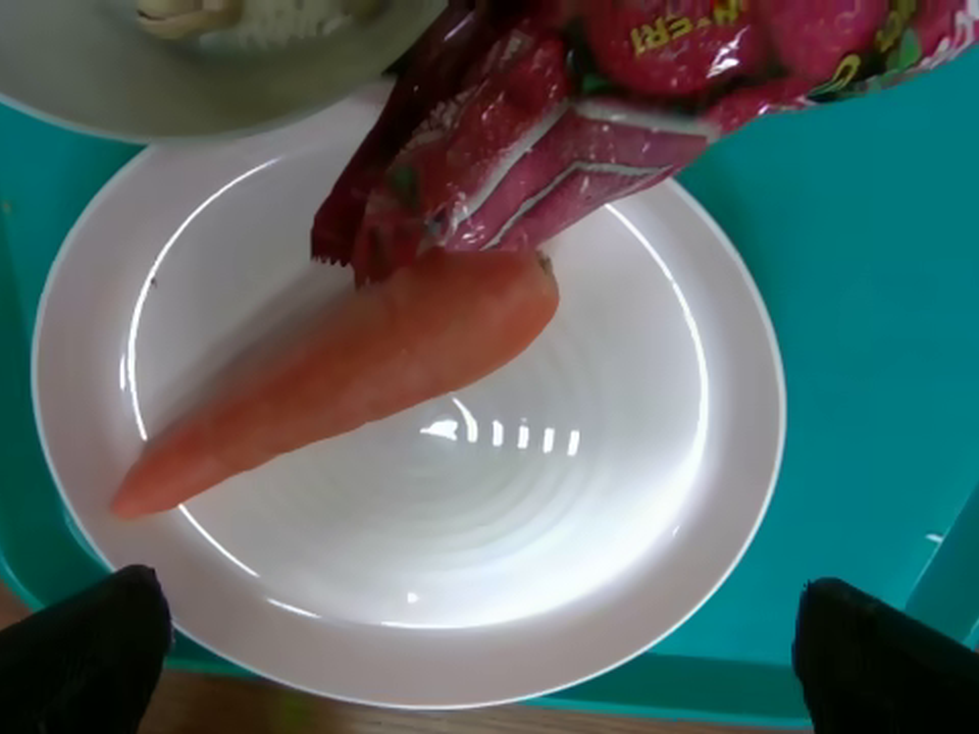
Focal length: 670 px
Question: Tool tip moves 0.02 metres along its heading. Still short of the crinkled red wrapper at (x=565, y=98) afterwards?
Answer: Yes.

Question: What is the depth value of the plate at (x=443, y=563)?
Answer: 0.207 metres.

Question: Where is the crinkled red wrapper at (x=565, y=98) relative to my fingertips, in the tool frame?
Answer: Right by 0.013 metres, then up by 0.065 metres, then forward by 0.035 metres.

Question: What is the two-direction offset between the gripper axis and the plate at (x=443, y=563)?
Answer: Left by 0.012 metres, then down by 0.074 metres.

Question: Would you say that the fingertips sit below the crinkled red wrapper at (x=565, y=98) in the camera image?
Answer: Yes.

